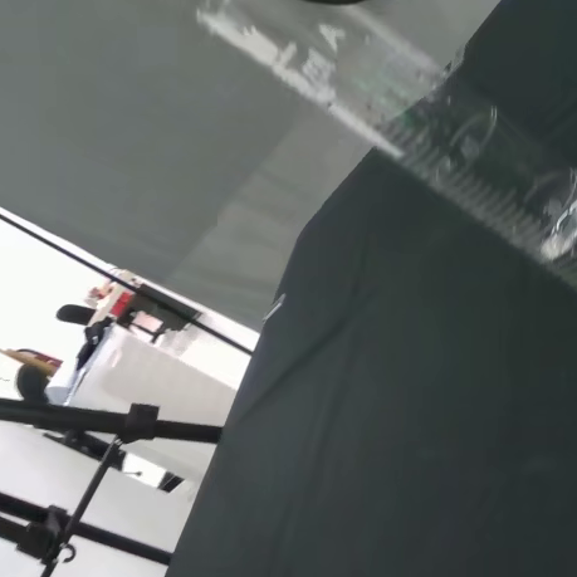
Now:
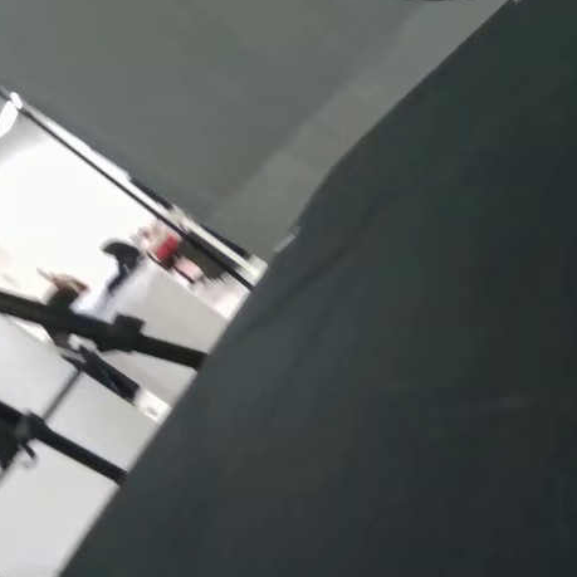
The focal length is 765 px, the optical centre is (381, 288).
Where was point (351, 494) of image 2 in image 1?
[410, 553]
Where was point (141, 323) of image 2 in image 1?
[157, 409]
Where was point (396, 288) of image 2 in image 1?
[403, 362]
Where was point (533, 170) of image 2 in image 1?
[503, 253]
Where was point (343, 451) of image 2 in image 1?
[392, 516]
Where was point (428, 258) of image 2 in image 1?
[425, 333]
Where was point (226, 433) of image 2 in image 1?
[270, 506]
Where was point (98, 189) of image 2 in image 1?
[44, 257]
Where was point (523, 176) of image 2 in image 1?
[495, 258]
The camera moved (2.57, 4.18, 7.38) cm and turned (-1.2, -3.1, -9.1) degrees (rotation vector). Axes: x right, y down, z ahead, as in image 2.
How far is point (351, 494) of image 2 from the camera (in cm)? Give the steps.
Match in image 1: (410, 553)
Lens distortion: small
With the camera's turn undone = (410, 553) rotated by (1.2, 3.1, 9.1) degrees = (410, 540)
Shift in x = 410 - 351 = 59 px
Pixels from centre = 410 - 381 = 29 px
Depth = (focal length * move right - pixels from centre * move ahead) / shift = (765 * 2.57 - 29 * 7.38) / 59 = (1966.05 - 214.02) / 59 = 1752.03 / 59 = 29.7 cm
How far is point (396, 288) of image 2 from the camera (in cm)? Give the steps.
Match in image 1: (403, 362)
Lens distortion: small
With the camera's turn undone = (403, 362) rotated by (1.2, 3.1, 9.1) degrees = (434, 352)
Shift in y = 352 - 288 = 64 px
Pixels from centre = 352 - 288 = 64 px
Depth = (focal length * move down - pixels from centre * move ahead) / shift = (765 * 4.18 - 64 * 7.38) / 64 = (3197.7 - 472.32) / 64 = 2725.38 / 64 = 42.6 cm
